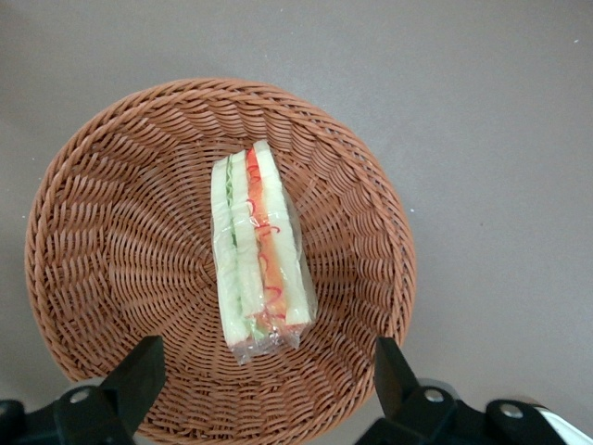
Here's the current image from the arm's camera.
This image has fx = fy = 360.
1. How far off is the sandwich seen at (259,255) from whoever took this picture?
21.0 cm
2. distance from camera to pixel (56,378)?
34.4 cm
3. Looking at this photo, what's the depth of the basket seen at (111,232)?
30.7 cm
